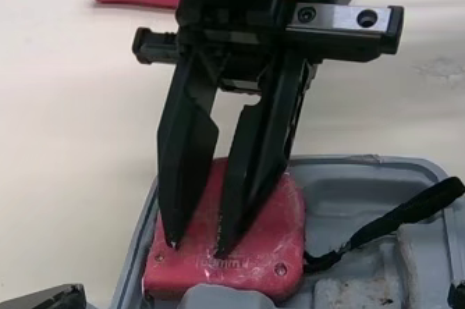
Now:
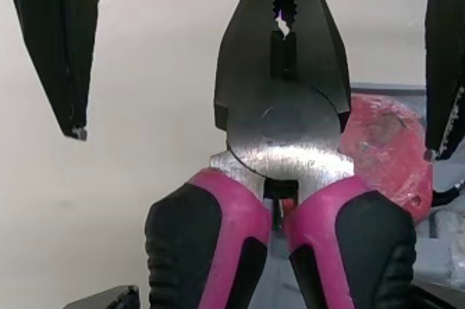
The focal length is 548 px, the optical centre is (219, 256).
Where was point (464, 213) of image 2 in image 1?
[346, 281]
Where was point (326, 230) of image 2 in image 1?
moved
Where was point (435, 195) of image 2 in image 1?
[308, 261]
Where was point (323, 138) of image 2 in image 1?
moved
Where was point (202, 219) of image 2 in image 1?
moved
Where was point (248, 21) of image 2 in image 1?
moved
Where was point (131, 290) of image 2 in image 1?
on the gripper
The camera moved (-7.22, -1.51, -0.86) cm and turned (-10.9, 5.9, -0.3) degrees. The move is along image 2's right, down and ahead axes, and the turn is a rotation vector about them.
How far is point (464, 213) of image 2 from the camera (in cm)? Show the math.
Match in image 1: (346, 281)
Lens distortion: small
Corrected for the turn = (346, 281) rotated by (10.9, -5.9, 0.3) degrees = (289, 177)
Shift in x = 289 − 464 = -175 px
Pixels from centre = 289 − 219 = 70 px
Depth = (focal length × move right − pixels from centre × move ahead) / shift = (548 × (-7.22) − 70 × (-0.86)) / (-175) = (-3956.56 − (-60.2)) / (-175) = -3896.36 / (-175) = 22.3 cm
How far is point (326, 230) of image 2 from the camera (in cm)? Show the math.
Match in image 1: it moved, so can't triangulate
Depth by eye ≈ 9.0 cm
